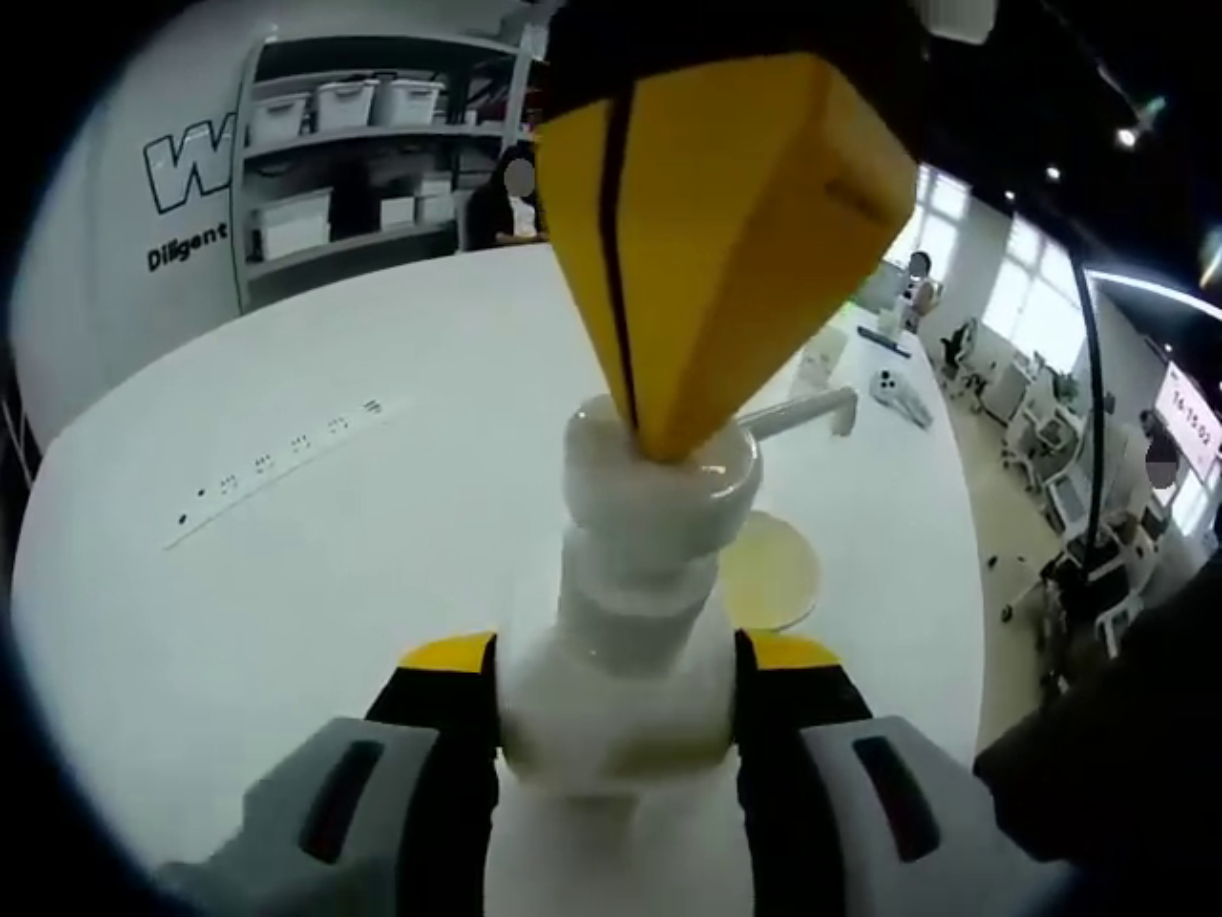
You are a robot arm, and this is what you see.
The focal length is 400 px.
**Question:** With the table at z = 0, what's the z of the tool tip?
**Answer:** 101 millimeters.

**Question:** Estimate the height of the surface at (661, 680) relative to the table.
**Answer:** 126 millimeters.

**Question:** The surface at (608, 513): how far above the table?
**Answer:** 174 millimeters.

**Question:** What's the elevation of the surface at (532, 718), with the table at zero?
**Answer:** 119 millimeters.

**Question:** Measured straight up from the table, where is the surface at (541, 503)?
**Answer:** 0 millimeters.

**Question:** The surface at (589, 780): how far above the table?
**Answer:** 102 millimeters.

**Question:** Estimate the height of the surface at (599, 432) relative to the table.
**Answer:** 180 millimeters.

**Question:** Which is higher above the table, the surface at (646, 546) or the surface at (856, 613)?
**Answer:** The surface at (646, 546).

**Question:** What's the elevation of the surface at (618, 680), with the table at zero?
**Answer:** 127 millimeters.

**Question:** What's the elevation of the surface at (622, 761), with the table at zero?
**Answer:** 111 millimeters.

